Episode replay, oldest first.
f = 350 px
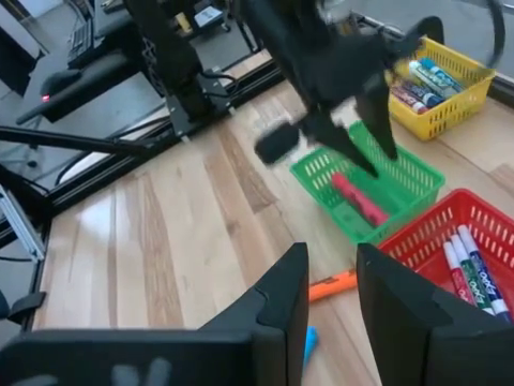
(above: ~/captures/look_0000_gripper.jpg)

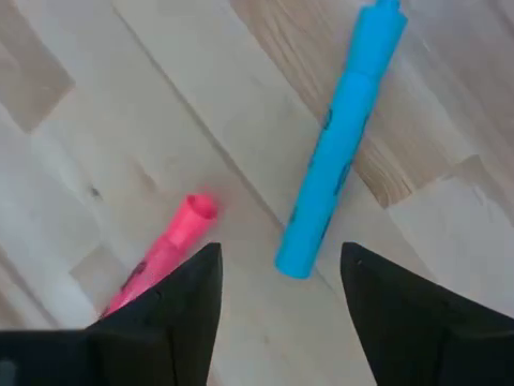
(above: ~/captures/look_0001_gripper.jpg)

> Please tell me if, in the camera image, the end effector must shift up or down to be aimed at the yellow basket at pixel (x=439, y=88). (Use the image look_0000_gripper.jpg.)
up
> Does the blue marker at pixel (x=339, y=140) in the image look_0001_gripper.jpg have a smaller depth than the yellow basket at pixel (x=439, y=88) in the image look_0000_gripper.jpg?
yes
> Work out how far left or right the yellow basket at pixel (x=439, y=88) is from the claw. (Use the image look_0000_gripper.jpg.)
right: 0.179 m
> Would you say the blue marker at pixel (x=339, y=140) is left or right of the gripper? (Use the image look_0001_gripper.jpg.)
right
